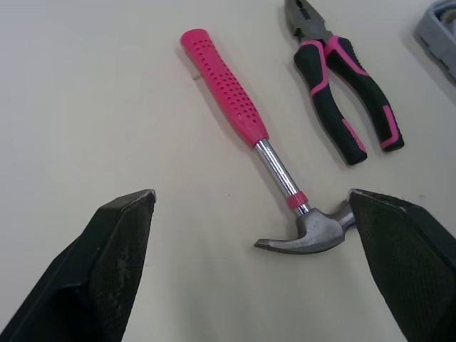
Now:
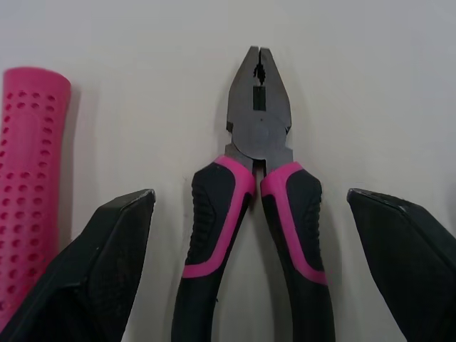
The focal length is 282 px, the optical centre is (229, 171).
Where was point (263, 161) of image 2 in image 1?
[321, 39]
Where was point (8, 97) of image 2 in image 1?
[185, 42]
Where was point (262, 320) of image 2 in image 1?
[348, 105]
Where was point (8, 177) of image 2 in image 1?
[211, 76]
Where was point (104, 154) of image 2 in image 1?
[236, 63]
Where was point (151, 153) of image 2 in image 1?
[258, 56]
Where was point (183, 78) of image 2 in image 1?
[249, 17]
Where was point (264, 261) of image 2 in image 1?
[337, 83]
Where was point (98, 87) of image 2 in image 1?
[209, 33]
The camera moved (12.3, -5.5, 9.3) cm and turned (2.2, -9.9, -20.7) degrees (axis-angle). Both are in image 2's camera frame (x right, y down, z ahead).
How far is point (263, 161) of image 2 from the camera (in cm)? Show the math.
In image 1: (321, 39)
Lens distortion: small
With the camera's turn undone = (321, 39) rotated by (-2.2, 9.9, 20.7) degrees = (419, 93)
Disparity in x = 419 - 263 = 156 px
Pixels from centre = 419 - 229 = 190 px
Depth = (focal length * move right - pixels from centre * move ahead) / disparity = (282 * 12.3 - 190 * 9.3) / 156 = (3468.6 - 1767) / 156 = 1701.6 / 156 = 10.9 cm
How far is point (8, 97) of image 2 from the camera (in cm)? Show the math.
In image 1: (185, 42)
Lens distortion: small
With the camera's turn undone = (185, 42) rotated by (-2.2, 9.9, 20.7) degrees = (279, 56)
Disparity in x = 279 - 8 = 271 px
Pixels from centre = 279 - 229 = 50 px
Depth = (focal length * move right - pixels from centre * move ahead) / disparity = (282 * 12.3 - 50 * 9.3) / 271 = (3468.6 - 465) / 271 = 3003.6 / 271 = 11.1 cm
